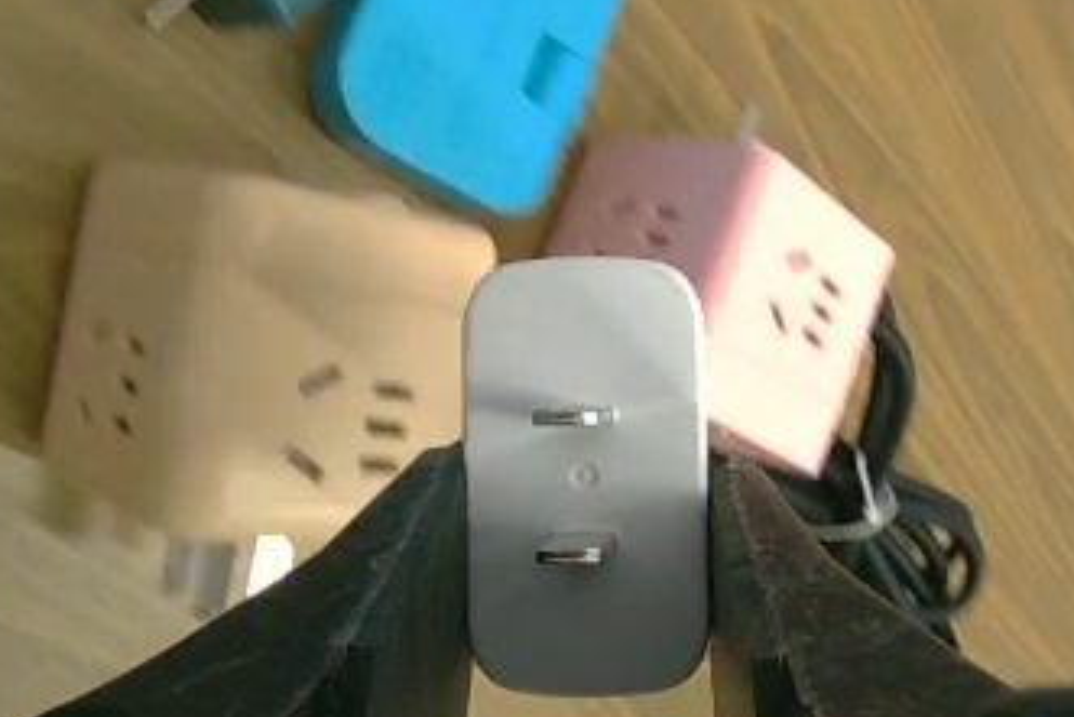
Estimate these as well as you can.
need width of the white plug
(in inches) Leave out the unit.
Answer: 1.0
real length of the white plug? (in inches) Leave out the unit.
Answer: 1.8
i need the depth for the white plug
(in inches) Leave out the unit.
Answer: 5.3
